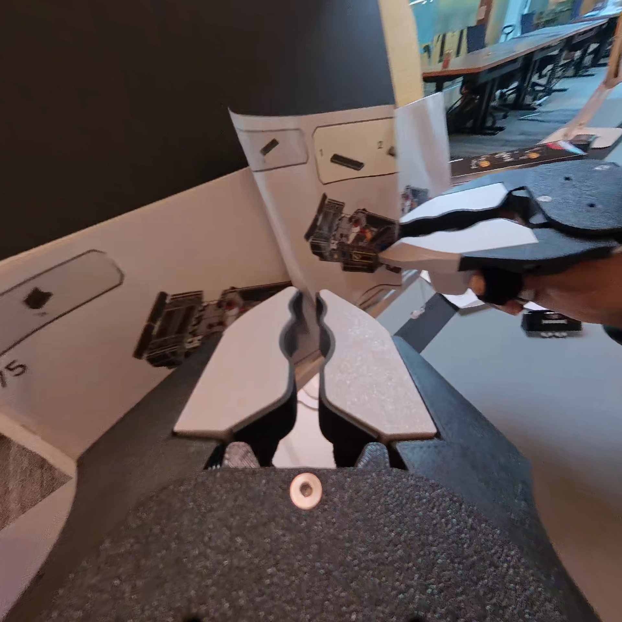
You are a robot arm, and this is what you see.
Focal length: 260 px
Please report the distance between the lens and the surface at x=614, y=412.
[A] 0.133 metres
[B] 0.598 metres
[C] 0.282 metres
C
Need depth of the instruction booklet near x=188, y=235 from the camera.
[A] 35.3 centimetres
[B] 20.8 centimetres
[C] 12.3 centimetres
C
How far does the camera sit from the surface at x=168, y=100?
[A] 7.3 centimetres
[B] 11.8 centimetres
B
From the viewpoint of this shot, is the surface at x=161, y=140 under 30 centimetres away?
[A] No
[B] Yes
B
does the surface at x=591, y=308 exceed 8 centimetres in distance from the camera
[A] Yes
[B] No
A
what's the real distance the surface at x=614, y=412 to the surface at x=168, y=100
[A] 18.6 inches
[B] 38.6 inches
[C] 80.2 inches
A
